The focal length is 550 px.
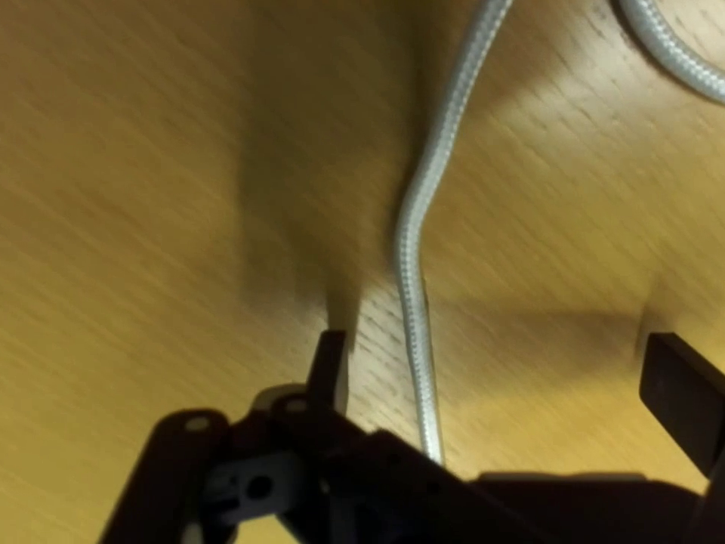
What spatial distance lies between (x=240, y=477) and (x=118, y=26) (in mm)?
110

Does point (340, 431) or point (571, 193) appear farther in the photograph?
point (571, 193)

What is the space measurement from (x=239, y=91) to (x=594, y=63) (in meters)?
0.09

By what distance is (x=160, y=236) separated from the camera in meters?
0.16

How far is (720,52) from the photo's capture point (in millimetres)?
130

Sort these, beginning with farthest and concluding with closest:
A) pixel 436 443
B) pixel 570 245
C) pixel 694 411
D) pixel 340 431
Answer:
pixel 436 443
pixel 570 245
pixel 694 411
pixel 340 431

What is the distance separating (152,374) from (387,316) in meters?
0.08

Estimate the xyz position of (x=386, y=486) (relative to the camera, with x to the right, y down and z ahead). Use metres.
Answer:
(0.004, 0.033, 0.084)

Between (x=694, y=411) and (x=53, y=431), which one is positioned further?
(x=53, y=431)

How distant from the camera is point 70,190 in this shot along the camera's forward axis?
156 mm

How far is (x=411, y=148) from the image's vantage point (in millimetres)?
145

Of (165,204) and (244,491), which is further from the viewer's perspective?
(165,204)

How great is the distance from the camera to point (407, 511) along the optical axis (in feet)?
0.26

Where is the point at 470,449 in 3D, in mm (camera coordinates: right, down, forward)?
(36, 59, 182)

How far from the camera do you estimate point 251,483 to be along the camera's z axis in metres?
0.11

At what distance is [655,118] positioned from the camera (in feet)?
0.45

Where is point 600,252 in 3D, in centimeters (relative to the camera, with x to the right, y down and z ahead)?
(6.7, -0.5, 15.2)

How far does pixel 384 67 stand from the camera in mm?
138

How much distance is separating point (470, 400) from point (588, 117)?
9.1cm

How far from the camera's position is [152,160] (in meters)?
0.15

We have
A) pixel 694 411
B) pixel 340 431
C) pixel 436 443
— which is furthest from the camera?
pixel 436 443

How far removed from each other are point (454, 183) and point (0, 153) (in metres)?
0.12

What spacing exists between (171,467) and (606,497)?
0.240 ft
